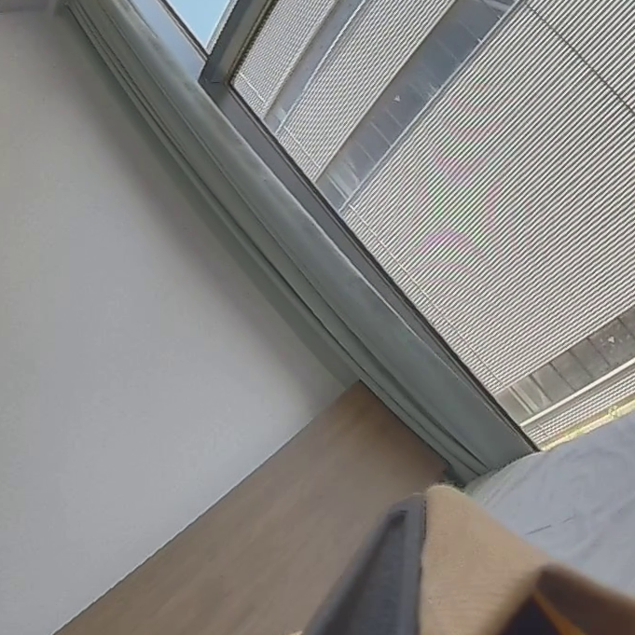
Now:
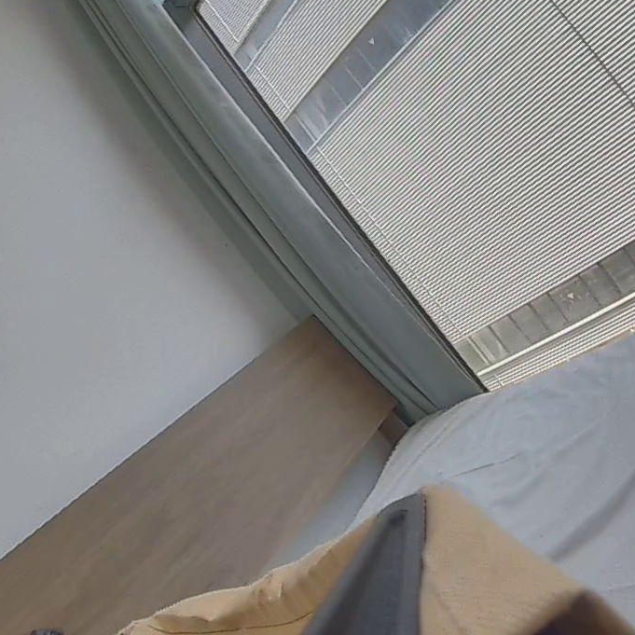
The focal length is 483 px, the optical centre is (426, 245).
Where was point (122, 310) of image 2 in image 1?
[168, 382]
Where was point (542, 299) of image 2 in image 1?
[582, 345]
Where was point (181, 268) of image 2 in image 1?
[223, 336]
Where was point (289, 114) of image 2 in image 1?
[320, 173]
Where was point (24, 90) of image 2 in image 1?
[60, 168]
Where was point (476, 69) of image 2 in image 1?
[502, 124]
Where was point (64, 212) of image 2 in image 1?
[106, 287]
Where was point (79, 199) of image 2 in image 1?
[120, 273]
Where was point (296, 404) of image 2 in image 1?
[345, 467]
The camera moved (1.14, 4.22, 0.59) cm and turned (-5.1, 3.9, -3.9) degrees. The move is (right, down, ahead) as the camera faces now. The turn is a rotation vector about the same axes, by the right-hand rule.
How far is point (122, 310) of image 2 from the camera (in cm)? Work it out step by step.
Same point in image 1: (168, 382)
Lens distortion: too large to triangulate
Depth by eye ≈ 114.7 cm
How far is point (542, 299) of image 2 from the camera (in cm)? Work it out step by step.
Same point in image 1: (582, 345)
Lens distortion: small
Without the rotation = (582, 345) rotated by (5.1, -3.9, 3.9) degrees = (539, 308)
Shift in y = 308 − 299 = 9 px, too small to triangulate
Depth by eye ≈ 131.2 cm
